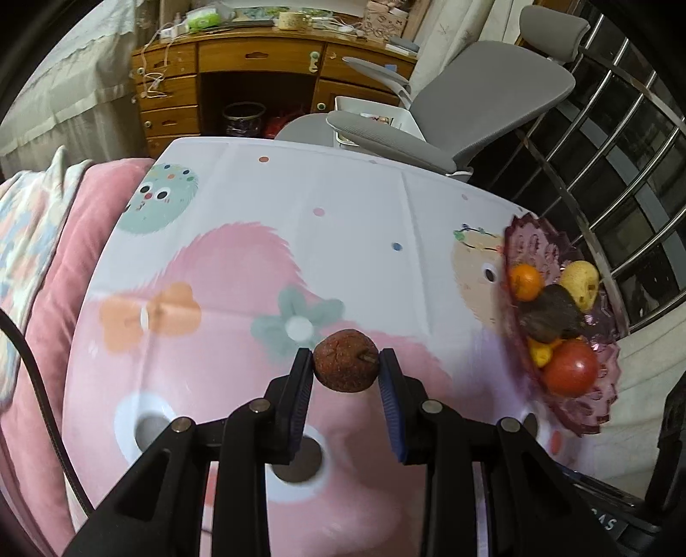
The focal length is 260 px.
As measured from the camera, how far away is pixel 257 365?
0.190 m

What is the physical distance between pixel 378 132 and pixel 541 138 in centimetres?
53.8

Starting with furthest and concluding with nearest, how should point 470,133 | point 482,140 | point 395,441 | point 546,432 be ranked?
point 470,133
point 482,140
point 546,432
point 395,441

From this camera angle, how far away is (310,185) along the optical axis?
11.39 inches

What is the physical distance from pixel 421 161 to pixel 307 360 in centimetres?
37.5

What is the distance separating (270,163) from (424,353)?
280 mm

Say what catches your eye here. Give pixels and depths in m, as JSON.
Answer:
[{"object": "small brown wrinkled fruit", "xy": [343, 362], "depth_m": 0.106}, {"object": "grey office chair", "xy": [462, 94], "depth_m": 0.479}, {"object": "wooden desk", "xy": [240, 81], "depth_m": 0.972}, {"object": "cartoon tablecloth", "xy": [266, 214], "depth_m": 0.256}]

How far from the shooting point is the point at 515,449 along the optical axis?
53 millimetres

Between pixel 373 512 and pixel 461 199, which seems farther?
pixel 461 199

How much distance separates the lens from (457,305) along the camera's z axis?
10.13 inches

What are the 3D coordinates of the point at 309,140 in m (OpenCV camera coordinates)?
(-0.093, -0.432, 0.667)

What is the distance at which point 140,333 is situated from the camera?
0.175m

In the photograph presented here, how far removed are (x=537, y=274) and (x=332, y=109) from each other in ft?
3.233

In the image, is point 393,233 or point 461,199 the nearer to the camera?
point 393,233

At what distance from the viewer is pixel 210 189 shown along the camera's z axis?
0.258 metres

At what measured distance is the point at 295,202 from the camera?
272 mm

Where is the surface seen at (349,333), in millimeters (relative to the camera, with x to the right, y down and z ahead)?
(4, 19, 117)

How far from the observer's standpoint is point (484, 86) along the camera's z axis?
0.412 m
